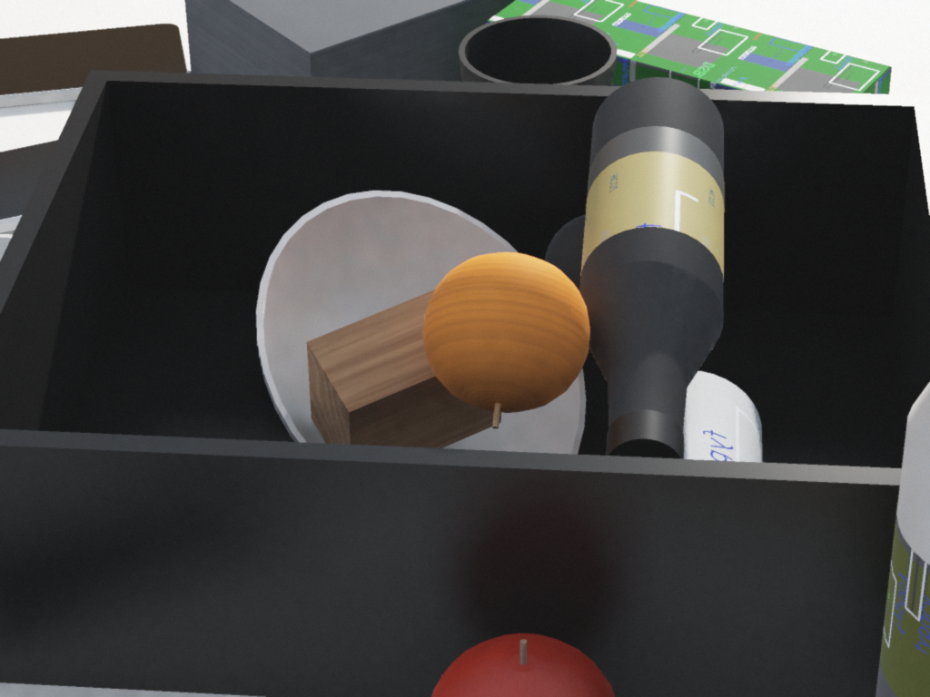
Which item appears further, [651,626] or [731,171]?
[731,171]

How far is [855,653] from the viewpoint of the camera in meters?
0.908

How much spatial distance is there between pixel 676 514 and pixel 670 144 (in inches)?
8.29

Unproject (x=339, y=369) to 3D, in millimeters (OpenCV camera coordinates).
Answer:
(-52, 9, 978)

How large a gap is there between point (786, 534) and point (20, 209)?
53.1 cm

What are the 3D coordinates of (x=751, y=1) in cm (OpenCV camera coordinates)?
(17.6, -21.4, 146.0)

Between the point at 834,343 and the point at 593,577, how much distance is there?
11.51 inches

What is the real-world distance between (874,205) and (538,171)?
0.161 meters

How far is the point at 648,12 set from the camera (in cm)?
129.0

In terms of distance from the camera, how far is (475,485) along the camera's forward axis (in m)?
0.878

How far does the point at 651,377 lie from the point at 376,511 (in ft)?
0.401

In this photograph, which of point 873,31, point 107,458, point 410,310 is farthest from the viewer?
point 873,31

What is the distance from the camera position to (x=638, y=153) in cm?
102.2

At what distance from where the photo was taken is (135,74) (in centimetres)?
113.3

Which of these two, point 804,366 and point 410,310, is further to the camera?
point 804,366

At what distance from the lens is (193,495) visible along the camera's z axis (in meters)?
0.893

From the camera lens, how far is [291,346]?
1.041 m

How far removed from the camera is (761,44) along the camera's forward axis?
1.256 metres

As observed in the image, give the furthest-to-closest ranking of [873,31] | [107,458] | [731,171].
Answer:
[873,31], [731,171], [107,458]

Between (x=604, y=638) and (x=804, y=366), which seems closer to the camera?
(x=604, y=638)

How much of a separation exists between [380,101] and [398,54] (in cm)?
17.9

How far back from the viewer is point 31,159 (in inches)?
50.88

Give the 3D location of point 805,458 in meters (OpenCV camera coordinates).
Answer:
(0.153, 0.050, 1.069)
